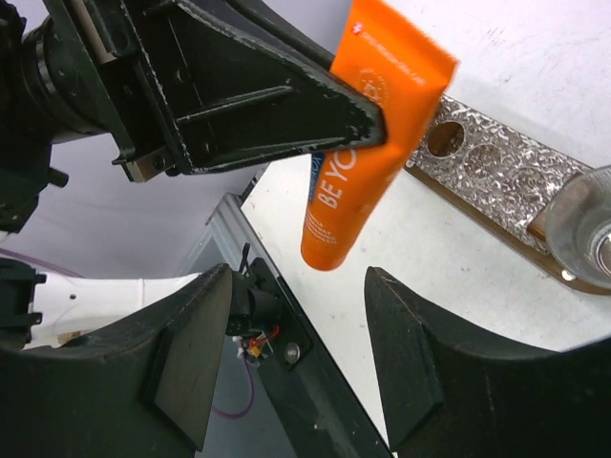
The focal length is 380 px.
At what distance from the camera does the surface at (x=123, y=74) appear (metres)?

The surface at (x=123, y=74) sits about 0.146m away.

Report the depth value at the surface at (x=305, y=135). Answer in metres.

I'd estimate 0.142m.

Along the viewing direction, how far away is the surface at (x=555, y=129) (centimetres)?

I'd estimate 39.8cm.

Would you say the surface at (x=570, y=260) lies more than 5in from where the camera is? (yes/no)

Yes

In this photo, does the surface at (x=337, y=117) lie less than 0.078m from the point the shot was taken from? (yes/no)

No

